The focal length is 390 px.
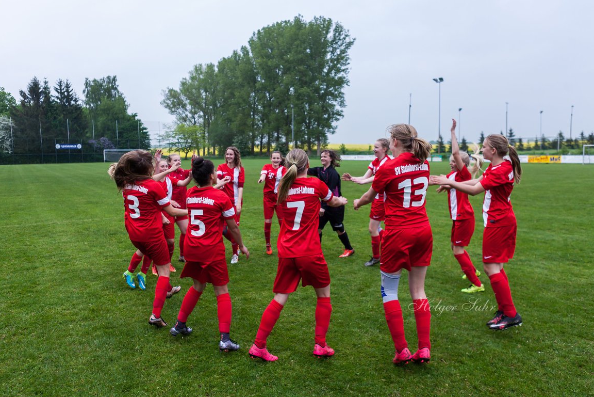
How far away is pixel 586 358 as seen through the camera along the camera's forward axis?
3.94 m

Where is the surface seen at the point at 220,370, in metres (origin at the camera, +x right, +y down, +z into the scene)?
(-0.71, 1.61, 3.70)

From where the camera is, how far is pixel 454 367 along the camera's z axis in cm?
380

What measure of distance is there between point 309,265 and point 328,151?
3726 millimetres

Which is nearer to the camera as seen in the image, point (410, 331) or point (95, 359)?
point (95, 359)

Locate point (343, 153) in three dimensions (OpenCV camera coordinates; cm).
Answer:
(820, -804, 6986)

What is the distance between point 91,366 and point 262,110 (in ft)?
218

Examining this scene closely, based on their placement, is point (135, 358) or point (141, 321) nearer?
point (135, 358)

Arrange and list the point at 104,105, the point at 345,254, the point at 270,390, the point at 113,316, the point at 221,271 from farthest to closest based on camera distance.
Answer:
the point at 104,105 > the point at 345,254 > the point at 113,316 > the point at 221,271 > the point at 270,390

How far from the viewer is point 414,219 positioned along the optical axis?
3761 mm

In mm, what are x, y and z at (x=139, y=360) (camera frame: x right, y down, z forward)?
(-1537, 1582, 3838)

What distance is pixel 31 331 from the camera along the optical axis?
14.3 feet

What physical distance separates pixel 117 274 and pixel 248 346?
339 centimetres

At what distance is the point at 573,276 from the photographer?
6443mm

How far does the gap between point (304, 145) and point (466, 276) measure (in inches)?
2490

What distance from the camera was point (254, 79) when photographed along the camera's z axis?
68.2 meters

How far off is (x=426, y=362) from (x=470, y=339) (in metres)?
0.87

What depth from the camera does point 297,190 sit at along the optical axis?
3.86 meters

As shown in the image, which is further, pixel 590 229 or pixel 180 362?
pixel 590 229

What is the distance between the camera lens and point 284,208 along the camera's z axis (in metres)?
3.92

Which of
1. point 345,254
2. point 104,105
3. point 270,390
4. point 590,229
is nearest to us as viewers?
point 270,390

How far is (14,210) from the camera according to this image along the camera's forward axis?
40.5ft

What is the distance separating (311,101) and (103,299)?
5977 centimetres
